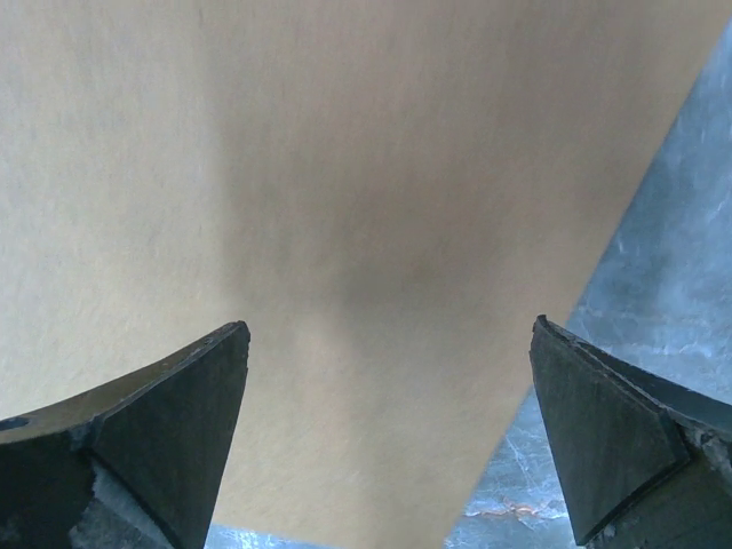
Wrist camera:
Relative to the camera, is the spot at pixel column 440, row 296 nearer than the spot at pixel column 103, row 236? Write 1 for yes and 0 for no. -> 1
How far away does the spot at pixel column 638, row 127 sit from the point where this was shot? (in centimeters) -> 15.8
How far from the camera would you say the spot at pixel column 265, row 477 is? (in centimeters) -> 23.5
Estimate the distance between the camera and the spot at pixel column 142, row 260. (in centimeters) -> 21.1
